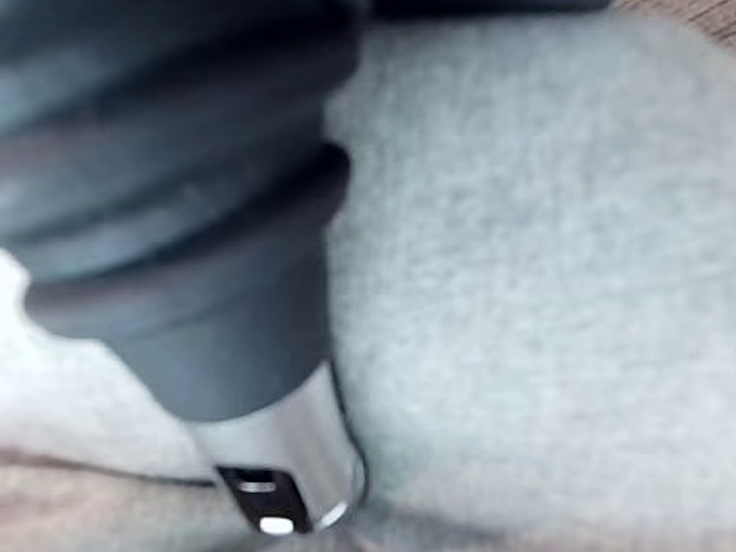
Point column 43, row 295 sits 2.2in from the camera.
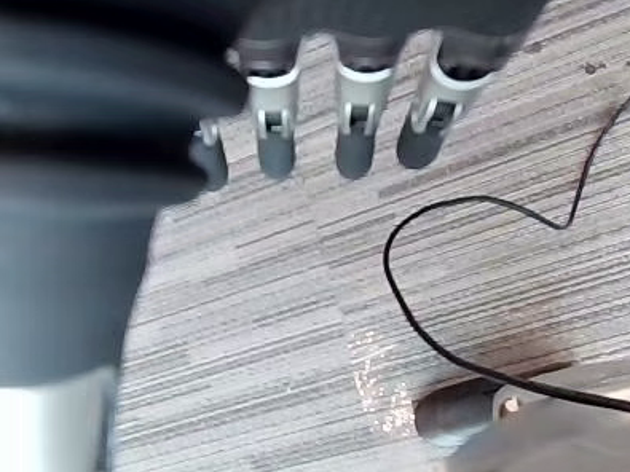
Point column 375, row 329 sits 22.1in from the camera.
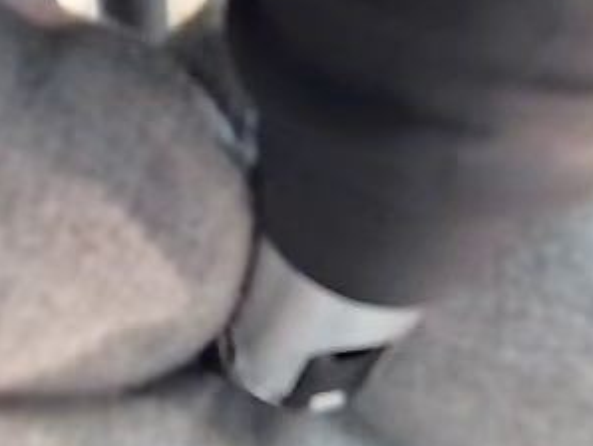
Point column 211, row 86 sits 3.5in from the camera.
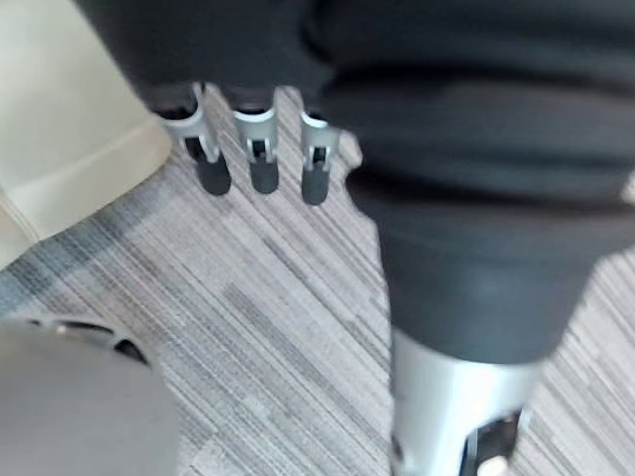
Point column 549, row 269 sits 2.7in from the camera.
